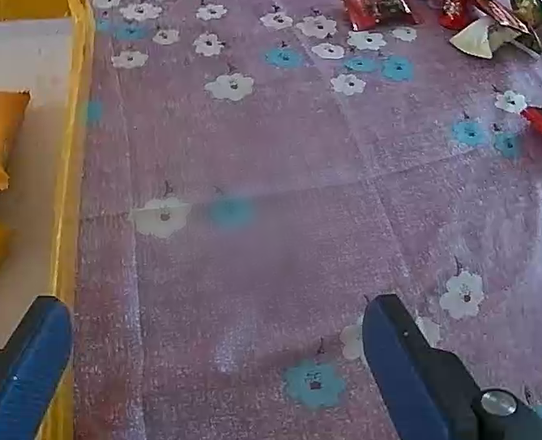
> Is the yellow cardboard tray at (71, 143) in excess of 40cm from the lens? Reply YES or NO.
NO.
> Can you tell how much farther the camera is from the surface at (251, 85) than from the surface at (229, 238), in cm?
5.7cm.
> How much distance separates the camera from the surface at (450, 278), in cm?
21.7cm.
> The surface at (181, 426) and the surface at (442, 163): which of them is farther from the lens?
The surface at (442, 163).
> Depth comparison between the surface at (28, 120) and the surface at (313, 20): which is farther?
The surface at (313, 20).
